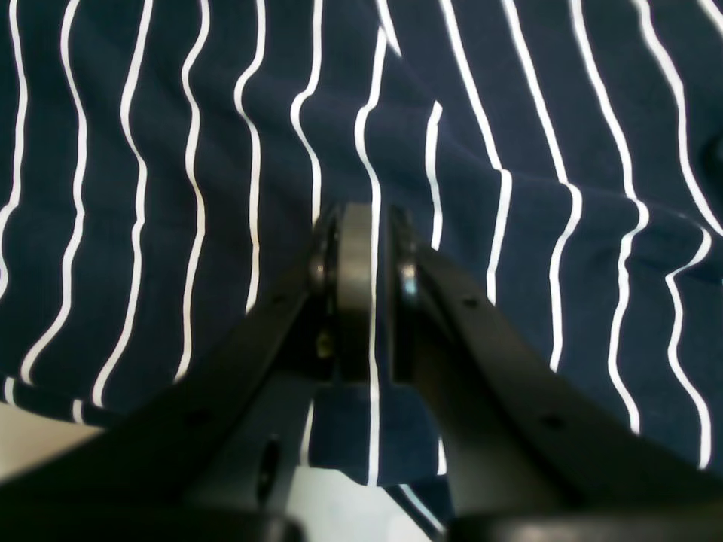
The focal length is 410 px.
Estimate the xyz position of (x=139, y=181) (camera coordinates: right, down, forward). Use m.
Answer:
(-0.093, -0.038, 0.175)

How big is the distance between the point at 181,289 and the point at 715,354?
229 millimetres

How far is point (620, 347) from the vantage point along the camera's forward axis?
0.559 feet

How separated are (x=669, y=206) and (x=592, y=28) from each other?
0.09 m

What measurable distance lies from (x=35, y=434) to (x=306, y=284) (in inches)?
6.67

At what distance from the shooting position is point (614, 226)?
0.17m

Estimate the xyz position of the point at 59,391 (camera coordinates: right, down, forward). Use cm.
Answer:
(-11.9, 4.8, 16.5)

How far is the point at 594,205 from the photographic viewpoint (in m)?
0.17

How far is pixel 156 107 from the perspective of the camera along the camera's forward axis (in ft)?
0.57

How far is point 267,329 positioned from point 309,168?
0.10m

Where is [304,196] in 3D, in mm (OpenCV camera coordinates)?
(-23, -30, 166)

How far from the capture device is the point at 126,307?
0.568 ft

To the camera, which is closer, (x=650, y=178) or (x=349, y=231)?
(x=349, y=231)

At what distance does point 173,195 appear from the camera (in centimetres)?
17.4

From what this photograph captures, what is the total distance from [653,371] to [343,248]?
0.15m

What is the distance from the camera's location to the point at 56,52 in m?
0.17

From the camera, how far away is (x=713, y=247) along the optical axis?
169mm

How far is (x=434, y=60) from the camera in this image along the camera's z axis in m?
0.18

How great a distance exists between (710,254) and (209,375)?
0.20 m

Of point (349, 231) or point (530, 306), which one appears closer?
point (349, 231)
